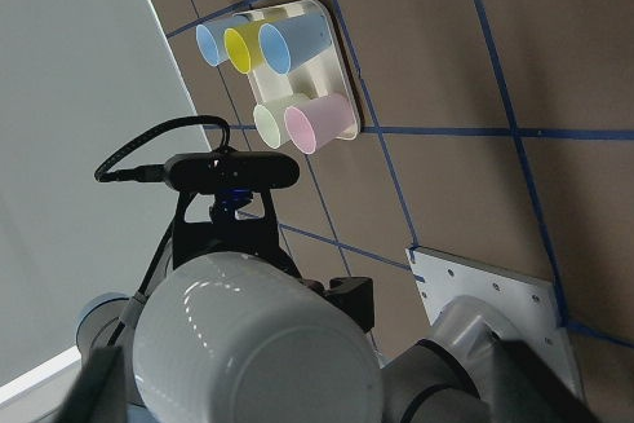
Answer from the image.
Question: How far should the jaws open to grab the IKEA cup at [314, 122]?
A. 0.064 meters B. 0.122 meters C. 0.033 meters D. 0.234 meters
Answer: A.

